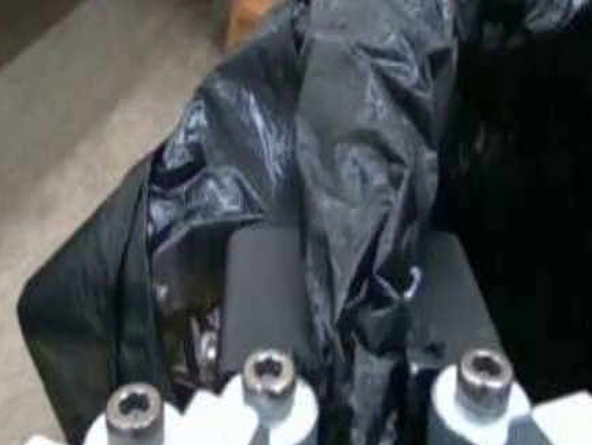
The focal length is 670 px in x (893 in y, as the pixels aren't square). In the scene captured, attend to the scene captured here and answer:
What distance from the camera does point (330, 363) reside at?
103 millimetres

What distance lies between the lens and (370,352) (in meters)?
0.10

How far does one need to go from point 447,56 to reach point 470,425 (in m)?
0.06

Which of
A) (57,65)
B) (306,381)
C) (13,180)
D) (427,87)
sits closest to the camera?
(306,381)

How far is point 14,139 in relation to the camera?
0.76m

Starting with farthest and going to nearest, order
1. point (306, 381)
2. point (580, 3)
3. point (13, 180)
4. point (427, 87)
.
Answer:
point (13, 180) > point (580, 3) > point (427, 87) > point (306, 381)

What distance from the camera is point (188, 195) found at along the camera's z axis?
0.454 ft

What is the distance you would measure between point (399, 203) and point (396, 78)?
20 millimetres

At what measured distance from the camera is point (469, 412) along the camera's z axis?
0.10 m

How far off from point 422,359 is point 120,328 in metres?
0.07

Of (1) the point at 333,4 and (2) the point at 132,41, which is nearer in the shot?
(1) the point at 333,4

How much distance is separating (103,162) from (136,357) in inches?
26.10

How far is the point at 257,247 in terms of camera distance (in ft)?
0.39

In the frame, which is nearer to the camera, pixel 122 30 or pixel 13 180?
pixel 13 180

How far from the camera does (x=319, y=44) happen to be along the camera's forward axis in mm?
128

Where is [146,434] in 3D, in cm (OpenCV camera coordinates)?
(-2.0, 2.1, 8.8)

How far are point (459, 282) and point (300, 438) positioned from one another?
0.04m

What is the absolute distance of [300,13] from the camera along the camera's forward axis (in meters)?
0.14

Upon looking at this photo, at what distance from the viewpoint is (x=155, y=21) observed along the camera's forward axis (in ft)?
3.32

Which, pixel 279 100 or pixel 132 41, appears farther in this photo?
pixel 132 41

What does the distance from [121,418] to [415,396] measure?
4.4 centimetres

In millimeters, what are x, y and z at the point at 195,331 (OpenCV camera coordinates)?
(-20, 16, 134)

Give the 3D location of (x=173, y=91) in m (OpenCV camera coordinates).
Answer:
(-0.166, -0.133, 0.904)
